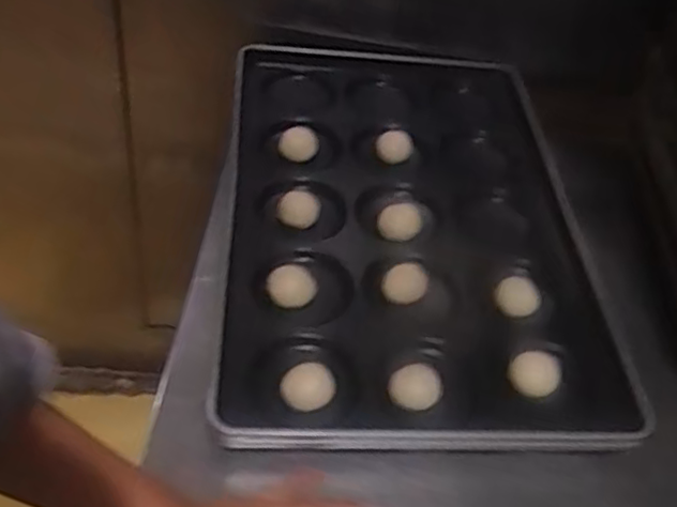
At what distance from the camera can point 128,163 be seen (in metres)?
1.04

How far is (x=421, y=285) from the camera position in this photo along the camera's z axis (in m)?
0.75

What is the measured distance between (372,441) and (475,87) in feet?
1.93

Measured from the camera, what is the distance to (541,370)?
0.69 metres

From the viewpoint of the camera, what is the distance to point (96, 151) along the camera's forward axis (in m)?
1.03

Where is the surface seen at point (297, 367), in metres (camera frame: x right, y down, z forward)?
(-0.038, 0.106, 0.652)

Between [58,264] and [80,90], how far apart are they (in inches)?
10.59

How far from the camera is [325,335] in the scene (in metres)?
0.70

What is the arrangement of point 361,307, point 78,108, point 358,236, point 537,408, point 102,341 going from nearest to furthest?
1. point 537,408
2. point 361,307
3. point 358,236
4. point 78,108
5. point 102,341

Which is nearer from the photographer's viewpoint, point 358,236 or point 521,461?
point 521,461

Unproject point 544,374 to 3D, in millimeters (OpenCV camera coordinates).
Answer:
(203, 119, 687)

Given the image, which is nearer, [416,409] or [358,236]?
[416,409]

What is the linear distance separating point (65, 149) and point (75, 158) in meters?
0.02

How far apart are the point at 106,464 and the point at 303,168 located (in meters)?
0.48

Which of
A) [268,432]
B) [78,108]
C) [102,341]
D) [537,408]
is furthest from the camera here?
[102,341]

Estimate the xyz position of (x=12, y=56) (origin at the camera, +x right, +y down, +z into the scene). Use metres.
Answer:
(-0.450, -0.273, 0.978)

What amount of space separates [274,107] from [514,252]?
1.190ft

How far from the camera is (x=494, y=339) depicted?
714 millimetres

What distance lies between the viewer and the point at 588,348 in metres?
0.72

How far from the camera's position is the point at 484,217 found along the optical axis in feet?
2.85

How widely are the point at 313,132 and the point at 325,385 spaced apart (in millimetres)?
386

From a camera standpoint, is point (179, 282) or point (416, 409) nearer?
point (416, 409)

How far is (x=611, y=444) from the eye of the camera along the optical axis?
622 millimetres
